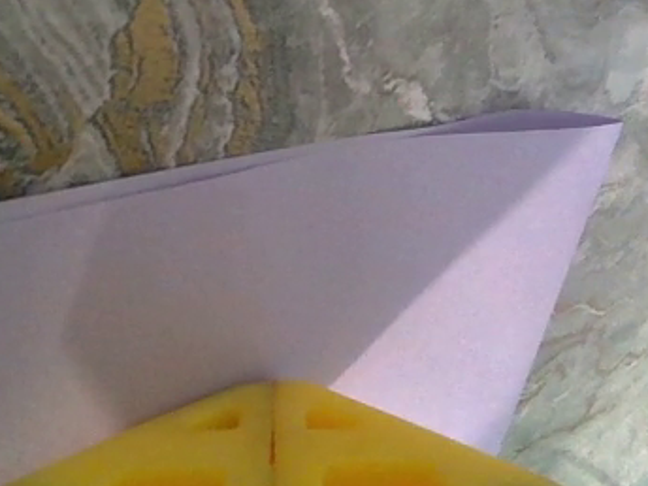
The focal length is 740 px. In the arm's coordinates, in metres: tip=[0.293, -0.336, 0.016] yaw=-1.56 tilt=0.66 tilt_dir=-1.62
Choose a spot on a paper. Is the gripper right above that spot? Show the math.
Paper: pixel (387, 266)
Where the gripper would land: (262, 418)
Offset right in the image ≈ 0.018 m
Offset up in the image ≈ 0.016 m
Image right, in the arm's axes = (cos(yaw), sin(yaw)) = (cos(-1.56), sin(-1.56)) = (0.011, -1.000)
Image up, in the arm's axes = (-sin(yaw), cos(yaw)) = (1.000, 0.011)
Move = offset right * image right + offset up * image up = 0.018 * (0.011, -1.000) + 0.016 * (1.000, 0.011) = (0.016, -0.018) m
Target = tip + move = (0.293, -0.336) + (0.016, -0.018) = (0.309, -0.354) m
Distance to move = sqrt(0.016^2 + (-0.018)^2) = 0.024 m
Lined up (within 0.02 m)? 0.024 >= 0.02, so no
